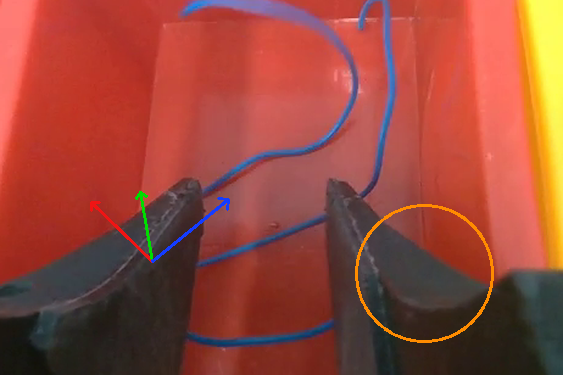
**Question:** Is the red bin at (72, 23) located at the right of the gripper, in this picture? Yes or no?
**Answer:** no

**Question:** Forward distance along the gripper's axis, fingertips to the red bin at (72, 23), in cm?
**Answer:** 3.2cm

